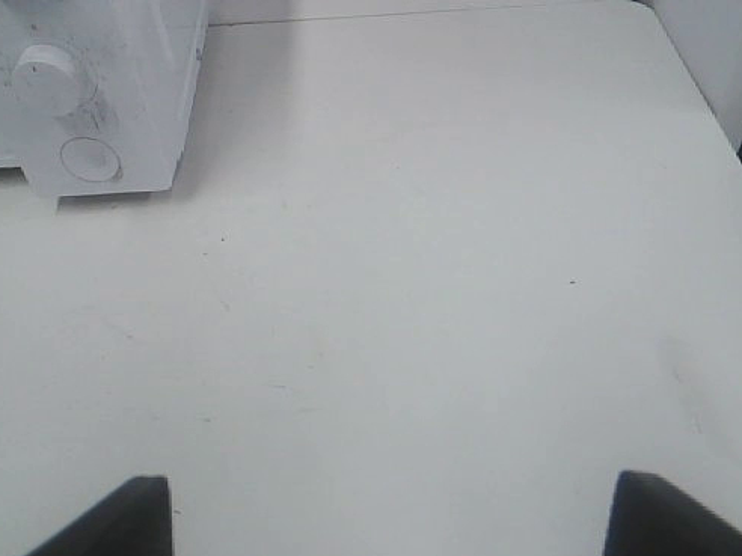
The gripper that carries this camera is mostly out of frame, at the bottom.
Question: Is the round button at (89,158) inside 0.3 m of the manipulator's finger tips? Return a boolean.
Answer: false

